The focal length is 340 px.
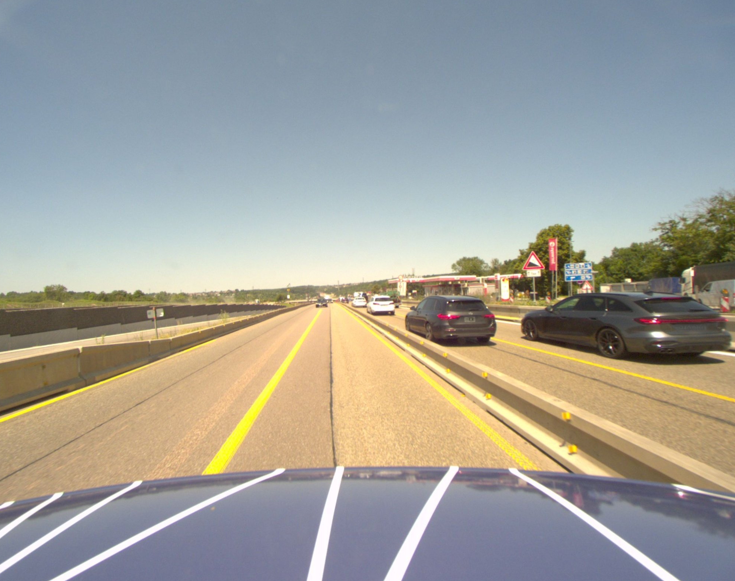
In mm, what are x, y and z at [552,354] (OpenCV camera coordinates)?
(4706, 1649, 9126)

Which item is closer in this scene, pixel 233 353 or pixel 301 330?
pixel 233 353

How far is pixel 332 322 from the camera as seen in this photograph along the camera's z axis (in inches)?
811

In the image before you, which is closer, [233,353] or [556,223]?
[233,353]

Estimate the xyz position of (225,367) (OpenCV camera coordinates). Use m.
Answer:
(-3.60, 1.91, 8.10)

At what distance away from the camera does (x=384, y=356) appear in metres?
8.98

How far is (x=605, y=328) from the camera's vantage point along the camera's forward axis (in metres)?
7.83

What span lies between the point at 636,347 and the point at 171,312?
275 feet

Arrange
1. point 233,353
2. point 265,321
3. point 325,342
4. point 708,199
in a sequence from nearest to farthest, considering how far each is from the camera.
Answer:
point 233,353, point 325,342, point 265,321, point 708,199

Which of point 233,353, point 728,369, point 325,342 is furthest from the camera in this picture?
point 325,342

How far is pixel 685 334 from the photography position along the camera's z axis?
21.6ft

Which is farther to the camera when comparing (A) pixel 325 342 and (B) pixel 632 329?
(A) pixel 325 342

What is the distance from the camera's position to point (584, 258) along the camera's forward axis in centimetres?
4911

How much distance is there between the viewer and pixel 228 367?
8.05m

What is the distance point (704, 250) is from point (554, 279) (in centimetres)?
1594

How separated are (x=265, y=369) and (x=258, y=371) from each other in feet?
0.88

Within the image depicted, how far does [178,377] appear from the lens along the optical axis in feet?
23.6

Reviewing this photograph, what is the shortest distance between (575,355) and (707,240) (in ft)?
157

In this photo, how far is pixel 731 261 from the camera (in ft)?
128

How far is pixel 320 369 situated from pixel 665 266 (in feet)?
207

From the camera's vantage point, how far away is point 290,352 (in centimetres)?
1005

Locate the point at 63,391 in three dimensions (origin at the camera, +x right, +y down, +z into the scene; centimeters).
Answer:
(-570, 188, 579)

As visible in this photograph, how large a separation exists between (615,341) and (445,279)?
68588 mm
